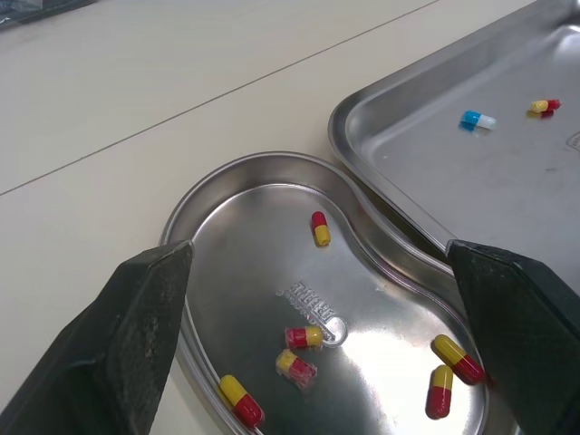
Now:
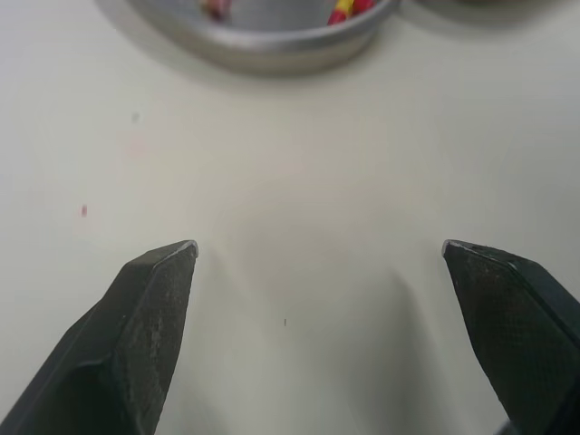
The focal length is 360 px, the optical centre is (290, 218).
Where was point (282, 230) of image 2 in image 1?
out of view
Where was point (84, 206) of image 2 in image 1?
out of view
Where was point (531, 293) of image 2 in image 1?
on the gripper
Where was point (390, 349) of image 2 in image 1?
out of view
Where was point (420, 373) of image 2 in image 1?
out of view
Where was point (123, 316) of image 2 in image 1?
on the gripper
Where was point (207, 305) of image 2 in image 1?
out of view
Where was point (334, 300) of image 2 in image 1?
out of view
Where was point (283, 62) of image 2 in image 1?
out of view
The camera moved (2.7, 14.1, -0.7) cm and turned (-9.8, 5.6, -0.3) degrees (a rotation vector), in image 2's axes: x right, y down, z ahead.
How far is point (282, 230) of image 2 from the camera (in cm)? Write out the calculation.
Same point in image 1: out of view, so can't triangulate
Depth by eye ≈ 12.7 cm
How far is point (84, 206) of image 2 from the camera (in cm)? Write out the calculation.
Same point in image 1: out of view, so can't triangulate
Depth by eye ≈ 12.5 cm
